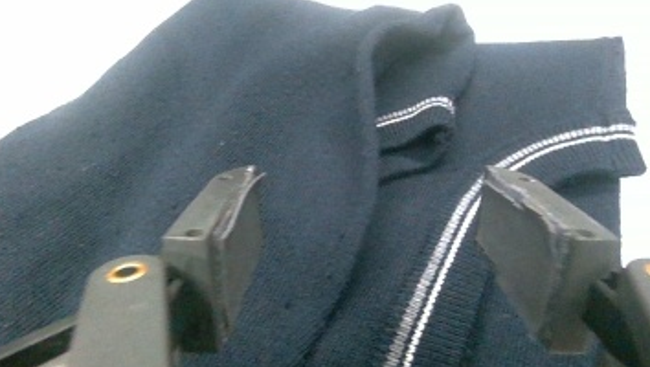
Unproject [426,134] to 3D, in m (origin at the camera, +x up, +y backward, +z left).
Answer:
(0.023, -0.188, -0.048)

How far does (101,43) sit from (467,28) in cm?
27.8

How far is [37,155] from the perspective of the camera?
19.4 cm

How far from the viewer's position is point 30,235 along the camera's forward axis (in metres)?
0.170

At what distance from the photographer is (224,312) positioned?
7.6 cm

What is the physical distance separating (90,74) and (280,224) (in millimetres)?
216

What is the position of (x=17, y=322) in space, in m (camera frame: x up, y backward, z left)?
(-0.049, -0.144, 0.109)

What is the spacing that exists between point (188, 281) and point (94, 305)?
1.6 centimetres

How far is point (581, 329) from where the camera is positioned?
0.240ft

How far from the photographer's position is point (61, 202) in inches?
7.02

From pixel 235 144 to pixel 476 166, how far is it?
114 millimetres

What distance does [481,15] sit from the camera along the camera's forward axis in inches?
11.98

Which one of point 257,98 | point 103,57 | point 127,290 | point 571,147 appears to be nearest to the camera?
point 127,290

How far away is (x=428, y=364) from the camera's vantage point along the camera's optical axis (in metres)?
0.127

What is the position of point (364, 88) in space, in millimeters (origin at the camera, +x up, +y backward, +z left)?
(47, -197, -20)

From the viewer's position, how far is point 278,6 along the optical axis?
26.1 centimetres

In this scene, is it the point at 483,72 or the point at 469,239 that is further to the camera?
the point at 483,72

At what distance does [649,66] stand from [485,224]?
230 mm

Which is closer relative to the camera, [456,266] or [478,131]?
[456,266]

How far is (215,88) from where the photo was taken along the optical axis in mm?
223

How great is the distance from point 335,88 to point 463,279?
0.117m

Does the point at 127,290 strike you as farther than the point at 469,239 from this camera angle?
No

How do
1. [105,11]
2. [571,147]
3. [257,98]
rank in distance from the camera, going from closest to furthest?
[571,147] → [257,98] → [105,11]
